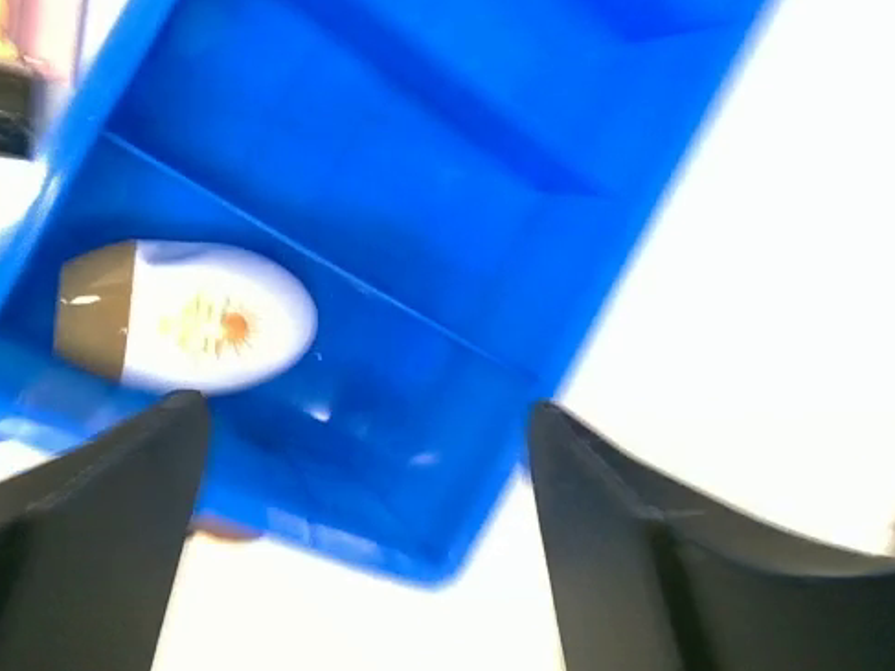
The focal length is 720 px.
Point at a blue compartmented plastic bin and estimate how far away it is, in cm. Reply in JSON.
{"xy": [430, 94], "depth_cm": 30.2}
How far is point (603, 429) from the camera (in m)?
0.414
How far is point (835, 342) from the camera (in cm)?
48.4
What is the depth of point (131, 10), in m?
0.197
